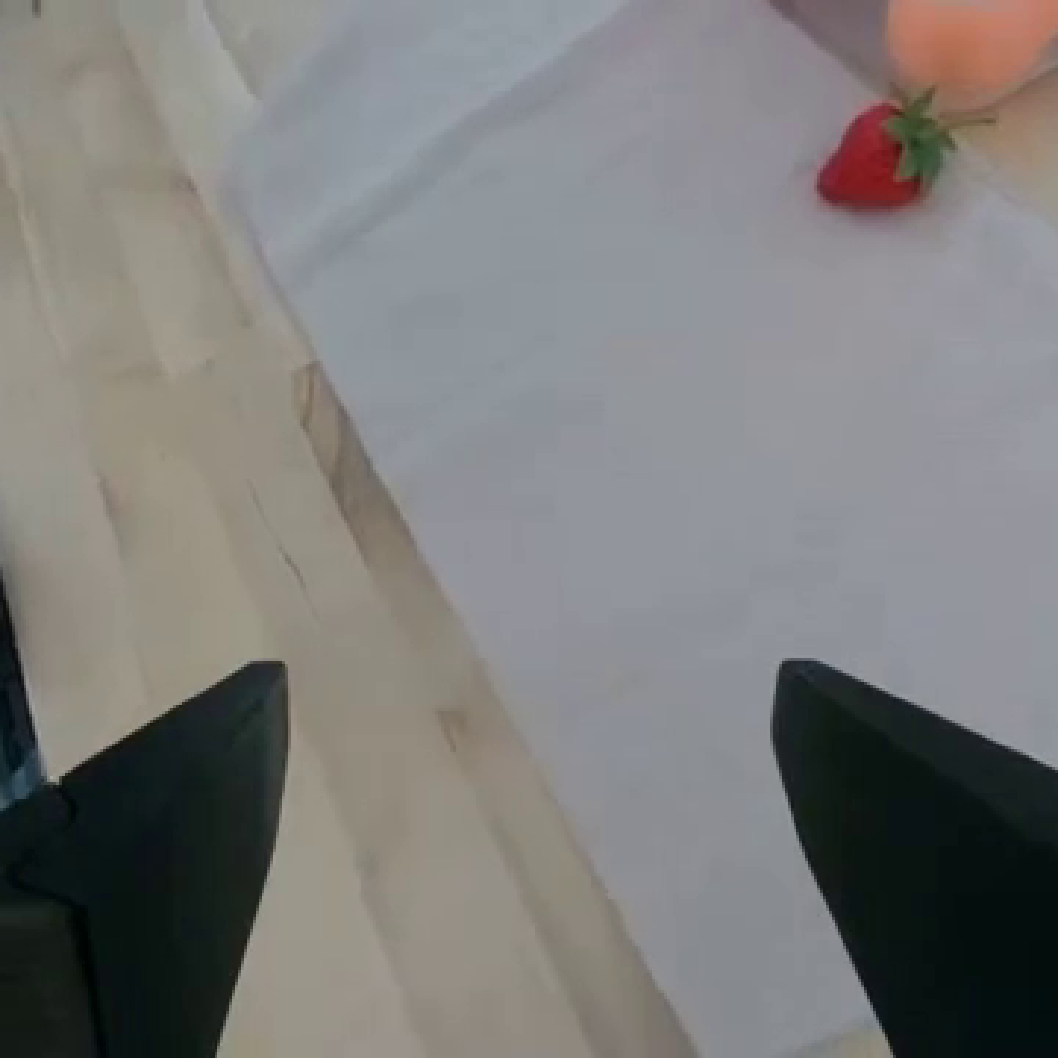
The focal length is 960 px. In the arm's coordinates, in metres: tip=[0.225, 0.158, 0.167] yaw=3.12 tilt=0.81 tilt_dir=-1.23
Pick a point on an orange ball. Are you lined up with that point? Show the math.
Orange ball: pixel (971, 45)
Going straight down, the gripper lands at: (728, 834)
Error right in the picture: about 0.104 m
Error up in the picture: about 0.236 m
Picture right, in the arm's axes = (cos(yaw), sin(yaw)) = (cos(3.12), sin(3.12)) = (-1.000, 0.022)
Picture up, in the arm's axes = (-sin(yaw), cos(yaw)) = (-0.022, -1.000)
Move = error right * picture right + error up * picture up = 0.104 * (-1.000, 0.022) + 0.236 * (-0.022, -1.000) = (-0.109, -0.234) m
New position = tip + move = (0.225, 0.158) + (-0.109, -0.234) = (0.116, -0.076) m
Distance to move = sqrt((-0.109)^2 + (-0.234)^2) = 0.258 m
Lined up (within 0.02 m)? 0.258 >= 0.02, so no
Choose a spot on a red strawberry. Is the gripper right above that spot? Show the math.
Red strawberry: pixel (886, 163)
Going straight down, the gripper lands at: (728, 834)
Error right in the picture: about 0.074 m
Error up in the picture: about 0.211 m
Picture right, in the arm's axes = (cos(yaw), sin(yaw)) = (cos(3.12), sin(3.12)) = (-1.000, 0.022)
Picture up, in the arm's axes = (-sin(yaw), cos(yaw)) = (-0.022, -1.000)
Move = error right * picture right + error up * picture up = 0.074 * (-1.000, 0.022) + 0.211 * (-0.022, -1.000) = (-0.079, -0.209) m
New position = tip + move = (0.225, 0.158) + (-0.079, -0.209) = (0.146, -0.051) m
Distance to move = sqrt((-0.079)^2 + (-0.209)^2) = 0.223 m
Lined up (within 0.02 m)? 0.223 >= 0.02, so no
